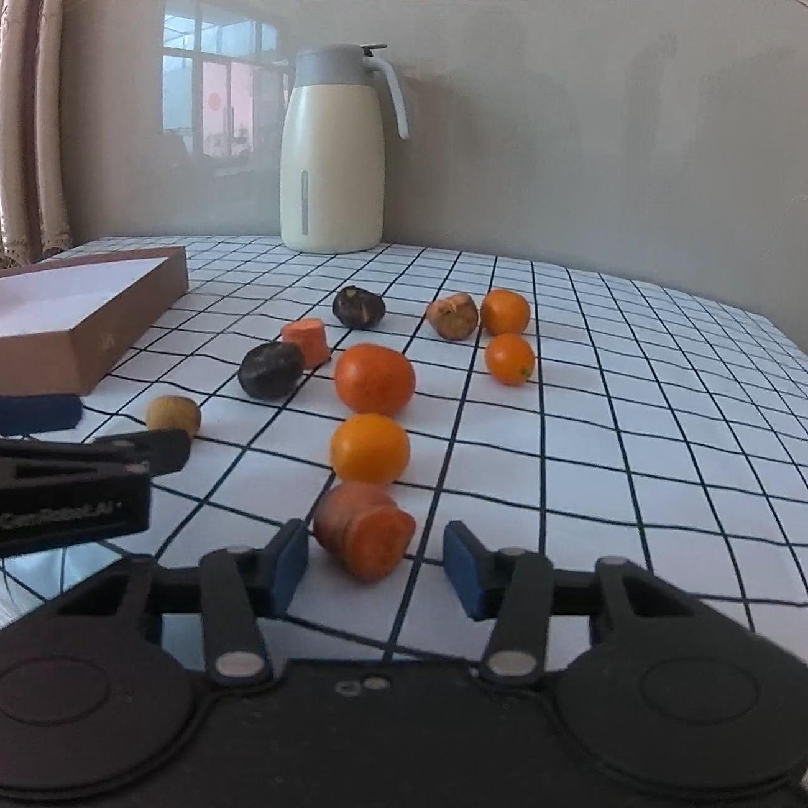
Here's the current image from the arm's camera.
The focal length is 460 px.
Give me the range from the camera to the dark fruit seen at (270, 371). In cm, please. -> 25 centimeters.
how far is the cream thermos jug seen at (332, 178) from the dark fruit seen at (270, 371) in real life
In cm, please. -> 35 centimeters.
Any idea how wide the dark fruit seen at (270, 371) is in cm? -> 4 centimeters.
